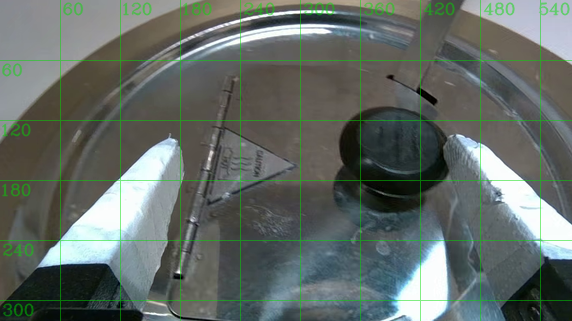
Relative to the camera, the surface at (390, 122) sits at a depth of 140 millimetres.
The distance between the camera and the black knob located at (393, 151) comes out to 132 millimetres.
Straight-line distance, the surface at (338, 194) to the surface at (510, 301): 72 millimetres.
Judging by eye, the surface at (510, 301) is 83 millimetres from the camera.
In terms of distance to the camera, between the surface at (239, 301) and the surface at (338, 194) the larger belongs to the surface at (338, 194).
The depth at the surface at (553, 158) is 141 millimetres.
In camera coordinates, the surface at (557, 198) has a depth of 130 millimetres.
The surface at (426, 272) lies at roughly 123 millimetres from the camera.
